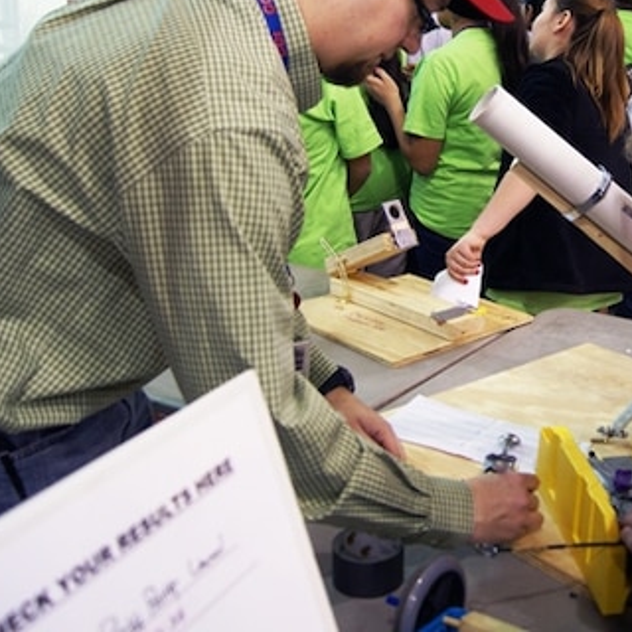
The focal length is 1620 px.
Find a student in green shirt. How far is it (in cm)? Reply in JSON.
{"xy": [449, 123], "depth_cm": 327.9}
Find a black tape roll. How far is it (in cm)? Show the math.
Position in the image: (366, 563)
Opposite edges: (332, 559), (403, 569)
Apparent size = √((403 - 332)² + (569 - 559)²) = 72 px
Real size ≈ 7.9 cm
Depth = focal length · real size / apparent size = 1620 · 7.9 / 72 = 177.8 cm
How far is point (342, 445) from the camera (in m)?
1.715
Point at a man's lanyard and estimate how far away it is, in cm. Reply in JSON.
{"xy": [265, 2], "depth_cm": 173.9}
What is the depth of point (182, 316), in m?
1.610
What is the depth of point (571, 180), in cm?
187.2
